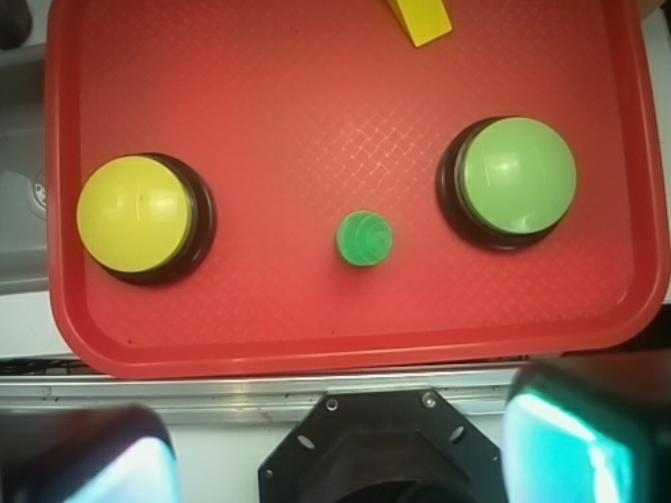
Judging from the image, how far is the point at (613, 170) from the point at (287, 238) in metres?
Approx. 0.231 metres
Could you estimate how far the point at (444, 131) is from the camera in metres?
Approx. 0.297 metres
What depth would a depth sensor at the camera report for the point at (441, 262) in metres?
Approx. 0.288 metres
